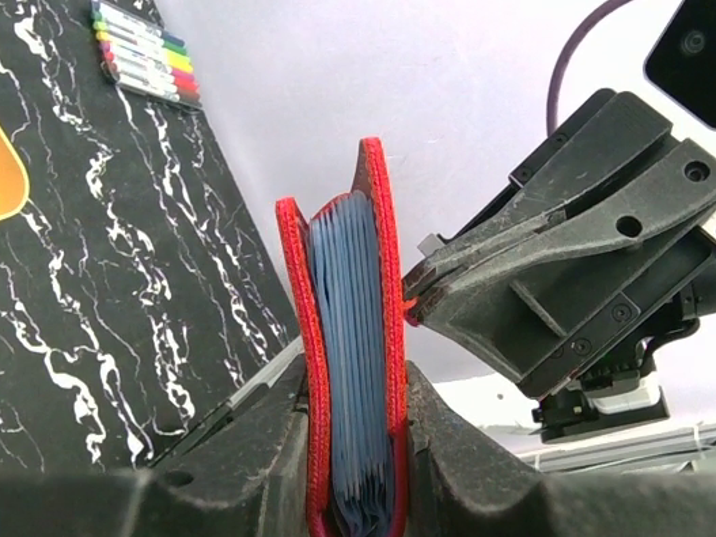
Estimate the true distance between the surface at column 588, row 375 and the surface at column 458, row 445.
[A] 13 cm [B] 27 cm
Answer: [B] 27 cm
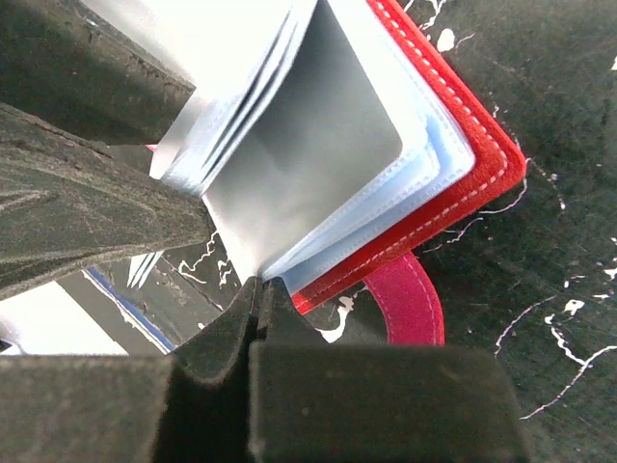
Estimate the true distance between the surface at column 589, row 381 and the surface at column 388, row 148.
[A] 2 cm [B] 8 cm [C] 4 cm
Answer: [B] 8 cm
